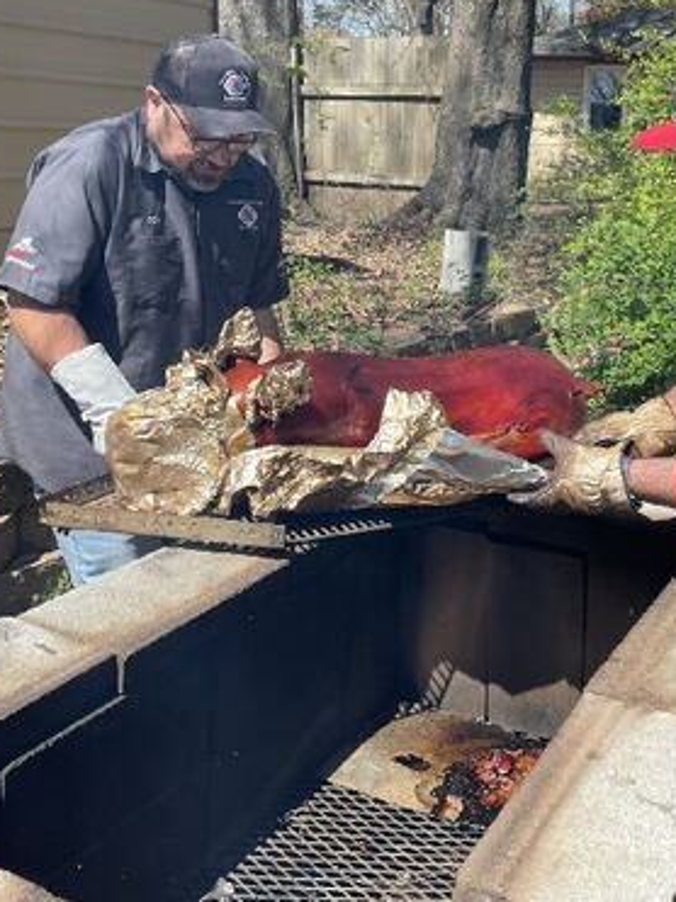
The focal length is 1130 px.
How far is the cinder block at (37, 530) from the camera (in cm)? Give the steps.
Edge pixels: (34, 507), (34, 553)
Real span ≈ 17.5 cm
Span in pixels = 553 - 507 = 46 px
Distance = focal length × real span / span in pixels = 1130 × 17.5 / 46 = 429.9 cm
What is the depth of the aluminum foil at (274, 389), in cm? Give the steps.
Edge pixels: (241, 394), (309, 394)
Real span ≈ 16.2 cm
Span in pixels = 309 - 241 = 68 px
Distance = focal length × real span / span in pixels = 1130 × 16.2 / 68 = 269.2 cm
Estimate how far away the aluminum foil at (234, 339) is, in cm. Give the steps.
Edge pixels: (249, 309), (223, 369)
Real span ≈ 17.5 cm
Span in pixels = √((249 - 223)² + (369 - 309)²) = 65 px
Distance = focal length × real span / span in pixels = 1130 × 17.5 / 65 = 304.2 cm
